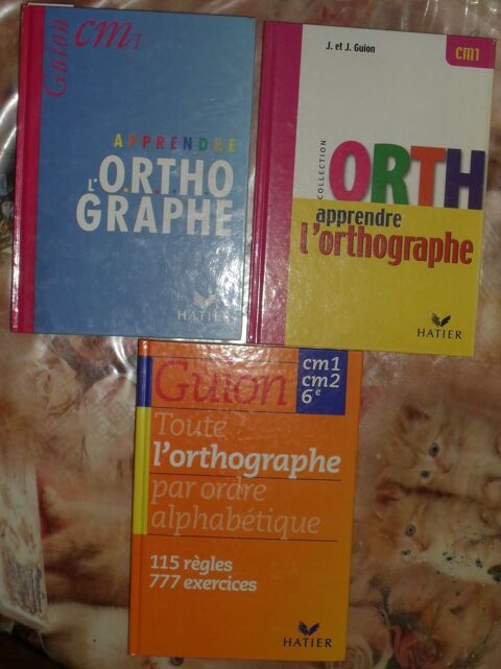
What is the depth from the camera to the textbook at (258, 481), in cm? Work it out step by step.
Opposite edges: (244, 345), (244, 660)
Physical span across the line of sight ≈ 24.9 cm
Span in the image = 660 − 345 = 315 px
Focal length ≈ 680 px
Depth = focal length × physical span ÷ span in the image = 680 × 24.9 ÷ 315 = 53.8 cm
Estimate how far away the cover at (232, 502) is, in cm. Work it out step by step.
Opposite edges: (244, 346), (244, 660)
Physical span across the line of sight ≈ 24.8 cm
Span in the image = 660 − 346 = 314 px
Depth = focal length × physical span ÷ span in the image = 680 × 24.8 ÷ 314 = 53.7 cm
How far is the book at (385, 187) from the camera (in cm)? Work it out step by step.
Opposite edges: (367, 28), (367, 349)
Physical span across the line of sight ≈ 24.9 cm
Span in the image = 349 − 28 = 321 px
Depth = focal length × physical span ÷ span in the image = 680 × 24.9 ÷ 321 = 52.7 cm
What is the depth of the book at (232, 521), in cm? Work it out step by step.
Opposite edges: (244, 345), (244, 660)
Physical span across the line of sight ≈ 24.9 cm
Span in the image = 660 − 345 = 315 px
Depth = focal length × physical span ÷ span in the image = 680 × 24.9 ÷ 315 = 53.8 cm
